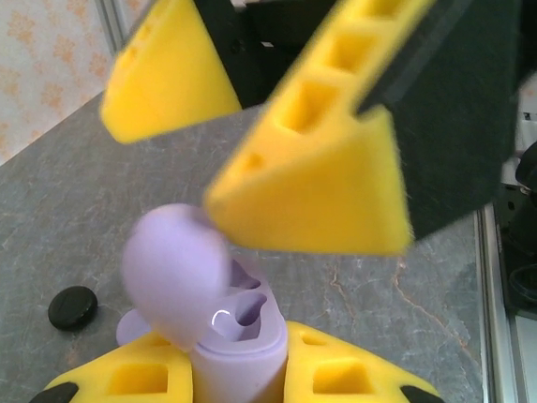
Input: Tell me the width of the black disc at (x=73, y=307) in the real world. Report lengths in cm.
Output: 5.0 cm.
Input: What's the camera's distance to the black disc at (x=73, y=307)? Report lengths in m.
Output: 0.377 m.
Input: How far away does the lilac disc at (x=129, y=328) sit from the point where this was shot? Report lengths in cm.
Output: 35.6 cm.
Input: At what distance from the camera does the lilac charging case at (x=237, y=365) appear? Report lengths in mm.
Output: 64 mm.
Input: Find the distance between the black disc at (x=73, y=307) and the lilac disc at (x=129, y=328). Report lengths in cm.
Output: 6.9 cm.
